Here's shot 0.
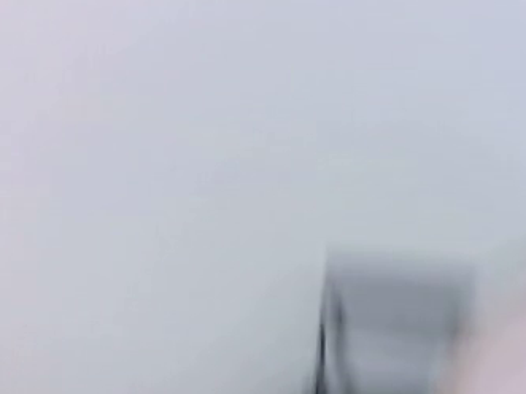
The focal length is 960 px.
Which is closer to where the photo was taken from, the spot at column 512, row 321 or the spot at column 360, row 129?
The spot at column 512, row 321
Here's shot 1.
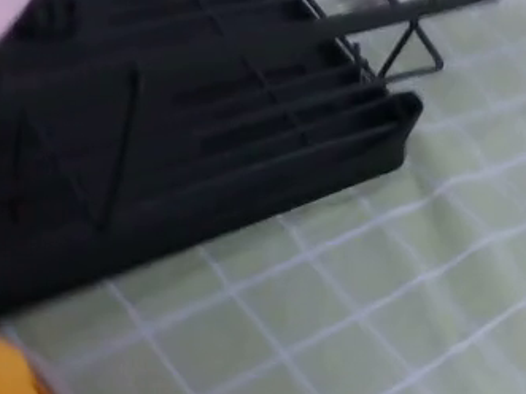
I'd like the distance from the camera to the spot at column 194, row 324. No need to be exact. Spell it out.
Forty-five centimetres
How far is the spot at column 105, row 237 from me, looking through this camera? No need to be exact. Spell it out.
Forty-four centimetres
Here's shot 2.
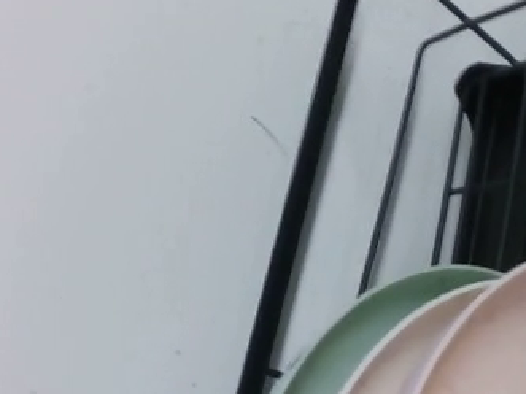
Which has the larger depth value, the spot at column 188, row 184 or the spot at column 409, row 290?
The spot at column 188, row 184
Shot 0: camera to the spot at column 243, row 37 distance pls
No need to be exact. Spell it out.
Sixty-two centimetres
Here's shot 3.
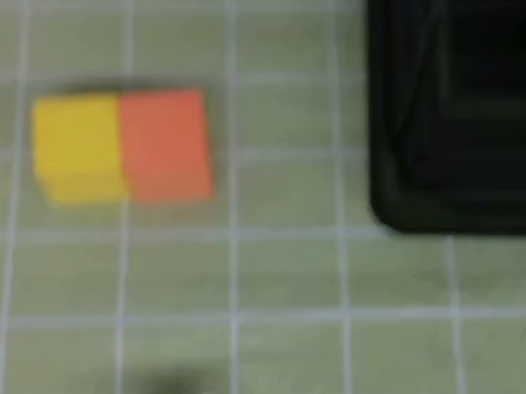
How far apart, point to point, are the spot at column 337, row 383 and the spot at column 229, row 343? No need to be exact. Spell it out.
Five centimetres
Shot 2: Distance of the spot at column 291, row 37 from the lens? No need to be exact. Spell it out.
Forty-six centimetres
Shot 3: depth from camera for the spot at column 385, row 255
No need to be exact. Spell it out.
Forty-three centimetres
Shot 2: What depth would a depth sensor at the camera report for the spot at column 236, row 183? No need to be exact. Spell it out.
Forty-three centimetres
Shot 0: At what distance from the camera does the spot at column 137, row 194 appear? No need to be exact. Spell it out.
Sixty-six centimetres
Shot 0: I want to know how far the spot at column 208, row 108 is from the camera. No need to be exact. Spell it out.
Sixty-four centimetres
